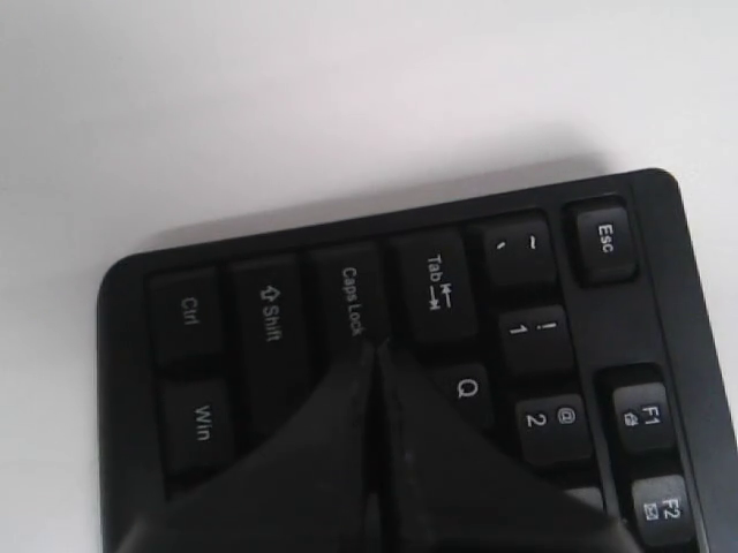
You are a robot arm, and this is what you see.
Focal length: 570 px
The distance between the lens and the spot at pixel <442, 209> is 136 mm.
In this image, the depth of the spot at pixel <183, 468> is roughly 130 mm.
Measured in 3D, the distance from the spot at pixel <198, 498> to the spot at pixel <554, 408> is 88 mm.
